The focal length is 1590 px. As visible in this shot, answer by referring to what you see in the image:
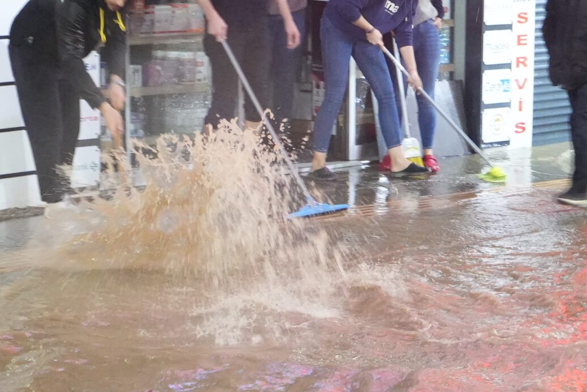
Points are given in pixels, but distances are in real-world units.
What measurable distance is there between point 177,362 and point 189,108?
462cm

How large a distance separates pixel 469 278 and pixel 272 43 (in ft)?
11.3

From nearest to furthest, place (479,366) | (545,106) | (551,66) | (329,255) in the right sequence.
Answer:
1. (479,366)
2. (329,255)
3. (551,66)
4. (545,106)

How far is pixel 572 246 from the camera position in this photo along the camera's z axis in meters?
9.76

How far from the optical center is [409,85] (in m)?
12.4

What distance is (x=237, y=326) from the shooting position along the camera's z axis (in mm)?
7810

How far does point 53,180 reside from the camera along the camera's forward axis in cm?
1038

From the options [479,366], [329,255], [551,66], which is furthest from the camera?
[551,66]

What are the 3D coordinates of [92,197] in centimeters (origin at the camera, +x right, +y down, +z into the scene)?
(-131, 1, 1037)

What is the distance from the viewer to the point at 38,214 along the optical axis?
1033cm

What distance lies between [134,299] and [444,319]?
1.62 m

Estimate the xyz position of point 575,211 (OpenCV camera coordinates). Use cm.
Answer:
(196, 10, 1093)

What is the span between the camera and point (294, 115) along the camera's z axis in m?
13.0

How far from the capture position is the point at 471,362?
7.20m

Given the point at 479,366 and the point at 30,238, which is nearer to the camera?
the point at 479,366

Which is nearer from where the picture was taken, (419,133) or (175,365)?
(175,365)

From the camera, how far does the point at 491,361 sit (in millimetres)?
7215

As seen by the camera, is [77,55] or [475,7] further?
[475,7]

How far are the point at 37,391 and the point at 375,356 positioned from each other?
156cm

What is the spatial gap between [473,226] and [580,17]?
1780mm

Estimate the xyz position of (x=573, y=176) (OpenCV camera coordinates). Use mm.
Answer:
(1972, -137, 11129)

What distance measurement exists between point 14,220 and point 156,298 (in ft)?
7.08

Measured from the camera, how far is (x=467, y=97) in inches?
526
